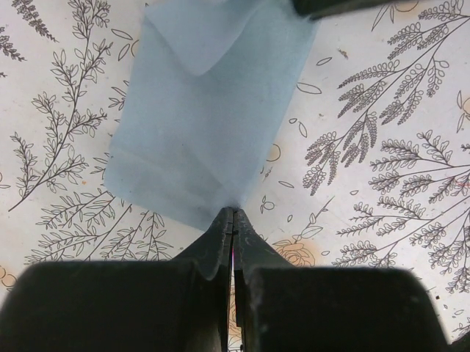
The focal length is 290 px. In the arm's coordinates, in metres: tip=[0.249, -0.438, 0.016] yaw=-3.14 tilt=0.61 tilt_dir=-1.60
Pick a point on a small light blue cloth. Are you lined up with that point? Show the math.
Small light blue cloth: at (217, 66)
Where the gripper would land, going straight down: (232, 213)
Gap right in the image ≈ -0.007 m
Gap up in the image ≈ 0.074 m
Image right, in the arm's axes = (cos(yaw), sin(yaw)) = (cos(-3.14), sin(-3.14)) = (-1.000, -0.002)
Image up, in the arm's axes = (-sin(yaw), cos(yaw)) = (0.002, -1.000)
Move = gap right × image right + gap up × image up = -0.007 × (-1.000, -0.002) + 0.074 × (0.002, -1.000) = (0.007, -0.074) m
New position = tip + move = (0.249, -0.438) + (0.007, -0.074) = (0.256, -0.512) m
Distance to move = √(0.007² + (-0.074)²) = 0.074 m
Lined up (within 0.02 m)? 0.074 ≥ 0.02, so no
